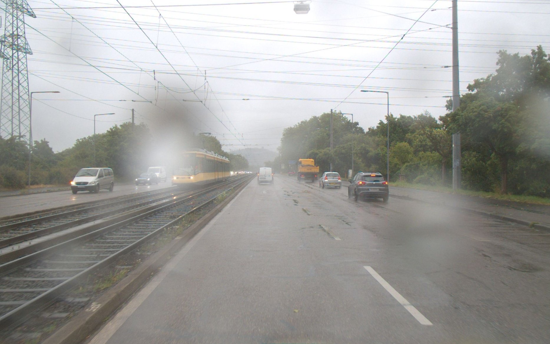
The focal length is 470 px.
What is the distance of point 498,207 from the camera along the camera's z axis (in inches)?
705

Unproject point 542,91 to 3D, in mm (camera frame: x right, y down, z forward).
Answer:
(17850, -5131, 31593)

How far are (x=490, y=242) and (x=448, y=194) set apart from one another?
17.0 m

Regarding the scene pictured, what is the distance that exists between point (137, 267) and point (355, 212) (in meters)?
11.2

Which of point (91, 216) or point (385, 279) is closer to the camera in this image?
point (385, 279)

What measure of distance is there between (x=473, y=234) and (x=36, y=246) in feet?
32.6

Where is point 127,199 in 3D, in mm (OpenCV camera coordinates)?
(-8400, 1463, 27040)

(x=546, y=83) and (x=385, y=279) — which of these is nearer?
(x=385, y=279)

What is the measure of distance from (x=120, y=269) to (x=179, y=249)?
1.66 metres

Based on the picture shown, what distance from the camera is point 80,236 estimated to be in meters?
12.2

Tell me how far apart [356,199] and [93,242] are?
15.3 metres

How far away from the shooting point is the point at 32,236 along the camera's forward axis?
457 inches

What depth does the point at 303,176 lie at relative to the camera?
62.6m

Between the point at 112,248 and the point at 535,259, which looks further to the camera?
the point at 112,248

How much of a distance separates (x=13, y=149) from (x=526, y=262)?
65188 mm

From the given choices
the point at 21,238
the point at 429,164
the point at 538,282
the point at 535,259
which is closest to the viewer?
the point at 538,282

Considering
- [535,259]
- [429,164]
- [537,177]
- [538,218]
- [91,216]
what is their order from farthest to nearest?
[429,164] → [537,177] → [91,216] → [538,218] → [535,259]

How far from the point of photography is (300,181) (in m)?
62.8

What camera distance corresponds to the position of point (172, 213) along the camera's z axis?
18.6 meters

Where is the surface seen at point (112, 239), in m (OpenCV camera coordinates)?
(-3.97, 1.59, 11.64)

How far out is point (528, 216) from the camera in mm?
14636

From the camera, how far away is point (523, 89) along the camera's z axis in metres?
31.7

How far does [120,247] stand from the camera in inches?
406
